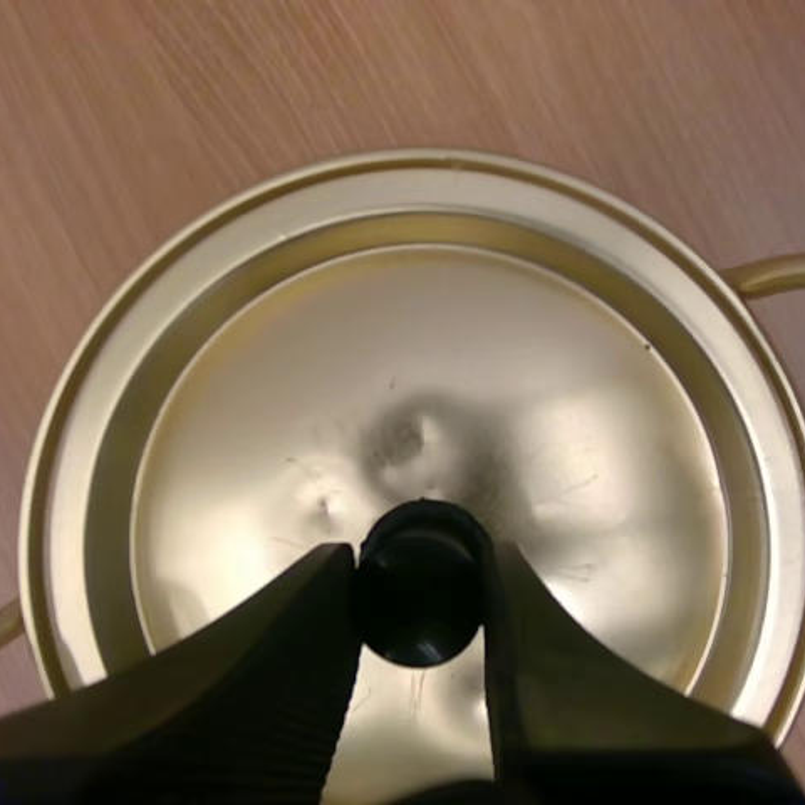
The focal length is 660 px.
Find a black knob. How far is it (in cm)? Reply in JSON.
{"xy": [420, 594], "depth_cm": 11.7}
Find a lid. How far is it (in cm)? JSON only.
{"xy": [446, 405], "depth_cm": 14.6}
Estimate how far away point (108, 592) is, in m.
0.144
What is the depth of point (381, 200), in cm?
13.6
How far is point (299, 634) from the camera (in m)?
0.092
